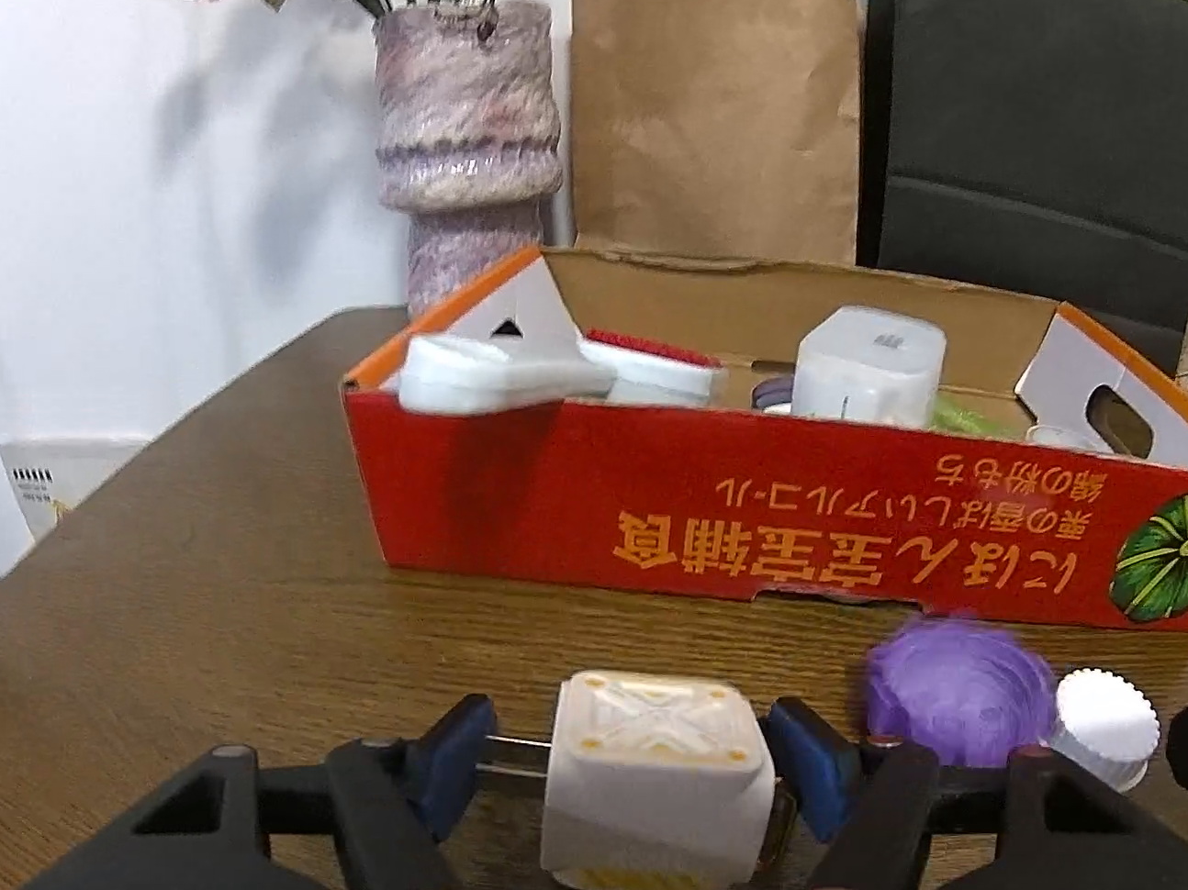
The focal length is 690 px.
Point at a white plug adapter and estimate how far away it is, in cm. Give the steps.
Pixel: (658, 792)
Endpoints: (545, 776), (774, 797)
Size in pixels = √((774 − 545)² + (797 − 776)²) = 230 px
Actual size ≈ 4.2 cm
Distance = focal length × actual size / size in pixels = 690 × 4.2 / 230 = 12.6 cm
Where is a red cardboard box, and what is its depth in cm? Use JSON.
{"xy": [823, 526], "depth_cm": 20.0}
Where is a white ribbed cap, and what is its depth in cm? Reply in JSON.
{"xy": [1108, 728], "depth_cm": 15.3}
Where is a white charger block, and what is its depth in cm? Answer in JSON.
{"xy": [869, 370], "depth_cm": 18.3}
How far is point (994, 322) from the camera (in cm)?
36.0
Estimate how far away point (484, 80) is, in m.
0.354
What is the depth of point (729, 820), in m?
0.118
